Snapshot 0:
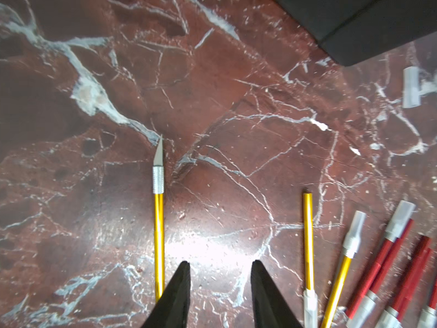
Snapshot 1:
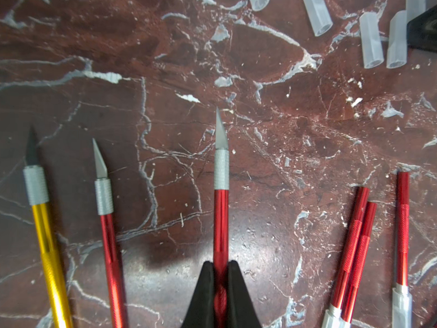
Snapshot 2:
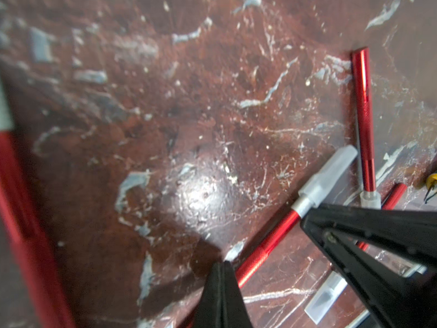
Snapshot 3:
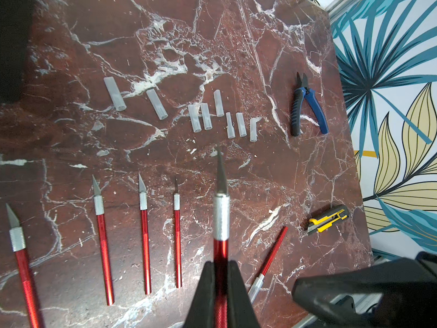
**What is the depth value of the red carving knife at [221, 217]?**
around 85 mm

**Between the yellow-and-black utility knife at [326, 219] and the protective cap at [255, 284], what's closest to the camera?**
the protective cap

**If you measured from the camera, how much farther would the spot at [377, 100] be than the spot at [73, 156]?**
around 317 mm

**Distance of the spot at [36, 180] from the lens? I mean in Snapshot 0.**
around 128 mm

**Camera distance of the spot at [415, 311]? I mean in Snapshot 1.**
around 178 mm

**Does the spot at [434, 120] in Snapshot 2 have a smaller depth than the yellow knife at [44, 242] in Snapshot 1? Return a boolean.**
false

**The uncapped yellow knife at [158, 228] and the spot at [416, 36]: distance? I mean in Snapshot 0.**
around 223 mm

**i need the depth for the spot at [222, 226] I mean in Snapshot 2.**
around 92 mm

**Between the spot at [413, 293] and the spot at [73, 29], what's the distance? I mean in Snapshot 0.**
around 449 mm

